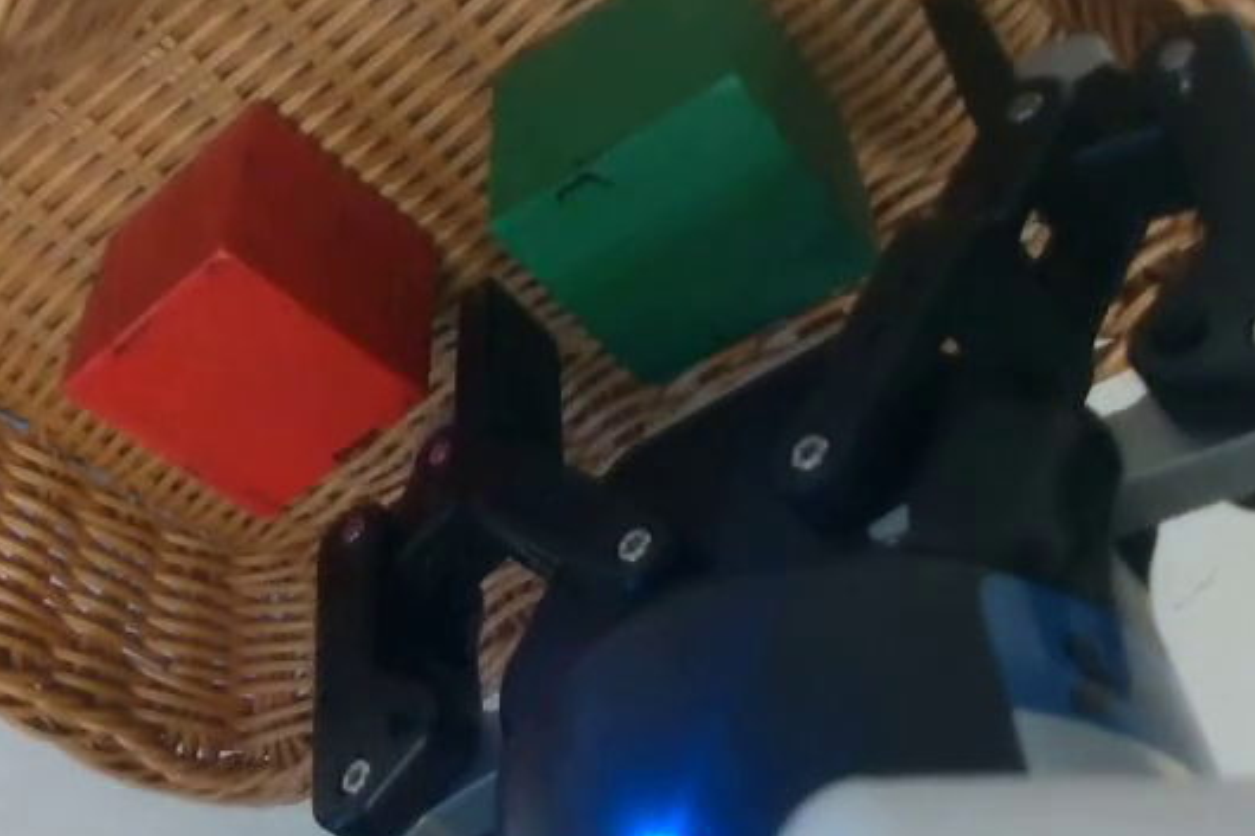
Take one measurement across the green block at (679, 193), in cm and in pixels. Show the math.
True span ≈ 6.9 cm
Endpoints: (568, 26), (766, 323)
Apparent span = √((766 − 568)² + (323 − 26)²) = 357 px
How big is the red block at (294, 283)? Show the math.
True span ≈ 6.8 cm
Endpoints: (158, 451), (370, 190)
Apparent span = √((370 − 158)² + (451 − 190)²) = 336 px
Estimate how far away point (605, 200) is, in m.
0.245
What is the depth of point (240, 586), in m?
0.376
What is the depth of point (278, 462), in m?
0.282
